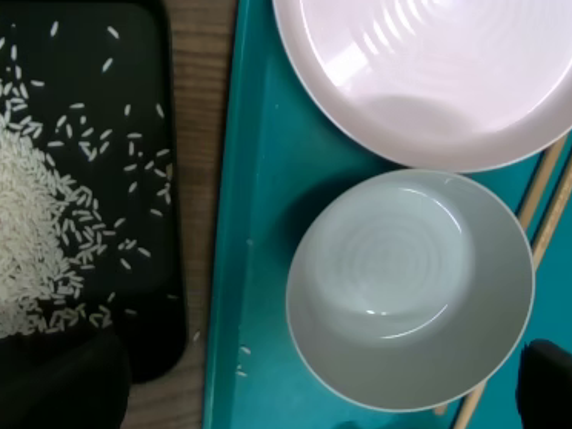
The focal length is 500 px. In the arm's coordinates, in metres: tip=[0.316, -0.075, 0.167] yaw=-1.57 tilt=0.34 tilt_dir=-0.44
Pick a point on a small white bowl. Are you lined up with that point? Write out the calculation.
Small white bowl: at (411, 283)
Going straight down, the gripper lands at: (275, 198)
Error right in the picture ≈ 0.074 m
Error up in the picture ≈ -0.049 m
Picture right, in the arm's axes = (cos(yaw), sin(yaw)) = (cos(-1.57), sin(-1.57)) = (0.001, -1.000)
Picture up, in the arm's axes = (-sin(yaw), cos(yaw)) = (1.000, 0.001)
Move = error right × picture right + error up × picture up = 0.074 × (0.001, -1.000) + (-0.049) × (1.000, 0.001) = (-0.049, -0.074) m
New position = tip + move = (0.316, -0.075) + (-0.049, -0.074) = (0.267, -0.149) m
Distance to move = √((-0.049)² + (-0.074)²) = 0.089 m
Lined up (within 0.02 m)? 0.089 ≥ 0.02, so no
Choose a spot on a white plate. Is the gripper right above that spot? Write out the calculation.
White plate: at (455, 6)
Going straight down, the gripper lands at: (275, 198)
Error right in the picture ≈ 0.092 m
Error up in the picture ≈ 0.099 m
Picture right, in the arm's axes = (cos(yaw), sin(yaw)) = (cos(-1.57), sin(-1.57)) = (0.001, -1.000)
Picture up, in the arm's axes = (-sin(yaw), cos(yaw)) = (1.000, 0.001)
Move = error right × picture right + error up × picture up = 0.092 × (0.001, -1.000) + 0.099 × (1.000, 0.001) = (0.099, -0.092) m
New position = tip + move = (0.316, -0.075) + (0.099, -0.092) = (0.415, -0.167) m
Distance to move = √(0.099² + (-0.092)²) = 0.135 m
Lined up (within 0.02 m)? 0.135 ≥ 0.02, so no
